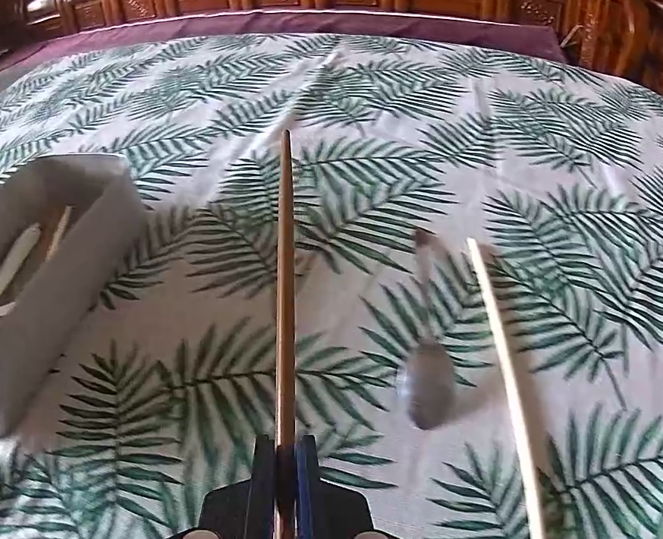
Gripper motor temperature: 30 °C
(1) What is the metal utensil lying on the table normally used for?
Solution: It is a spoon, normally used for eating, stirring or scooping food.
(2) Of the spot at pixel (364, 160) and the spot at pixel (602, 293), which lies nearer to the camera?
Solution: The spot at pixel (602, 293).
(3) What is the depth value of the leaf cloth seen at (553, 295)?
Solution: Around 27.5 cm.
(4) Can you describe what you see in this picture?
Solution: My gripper is holding a thin brown stick like a chopstick above a table covered with a leaf-patterned cloth, with a spoon and a pale stick lying to the right and an open grey box to the left.
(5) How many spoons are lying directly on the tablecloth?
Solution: There is one spoon lying on the tablecloth.
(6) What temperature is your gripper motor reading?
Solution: 30 °C
(7) What is the distance between the camera and the spot at pixel (491, 212)?
Solution: Around 33.0 cm.
